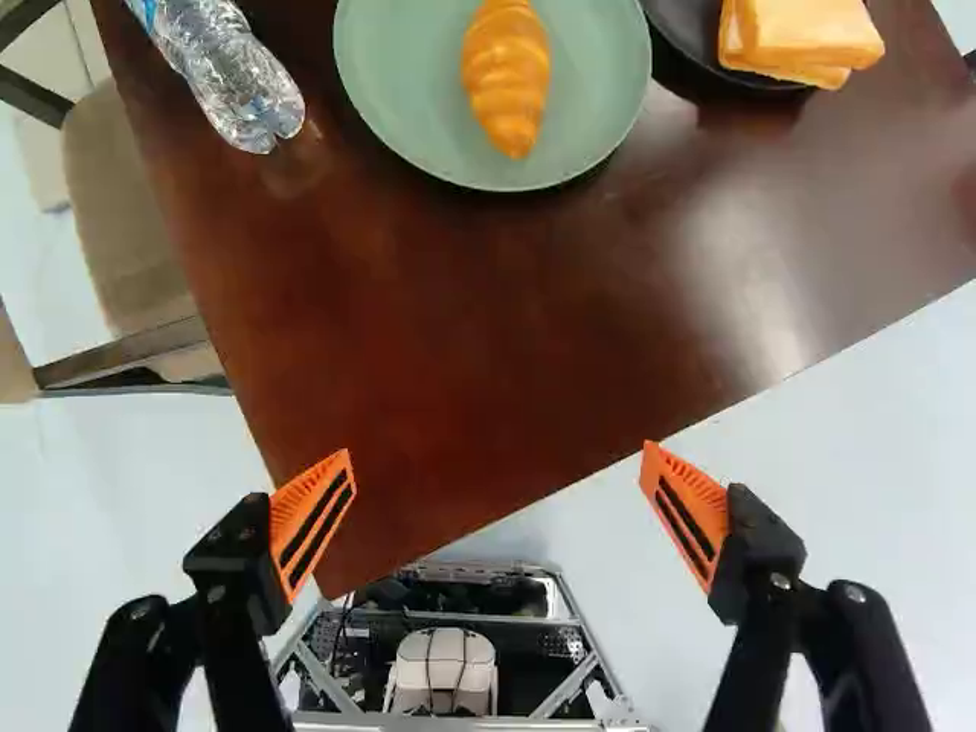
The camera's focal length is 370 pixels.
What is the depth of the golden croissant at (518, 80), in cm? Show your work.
Physical span ~ 6.5 cm
Opposite edges: (462, 80), (549, 80)
Span in pixels = 549 - 462 = 87 px
Distance from the camera = focal length * physical span / span in pixels = 370 * 6.5 / 87 = 27.6 cm
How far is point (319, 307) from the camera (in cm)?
28.1
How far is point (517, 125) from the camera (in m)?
0.271
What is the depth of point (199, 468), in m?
0.898
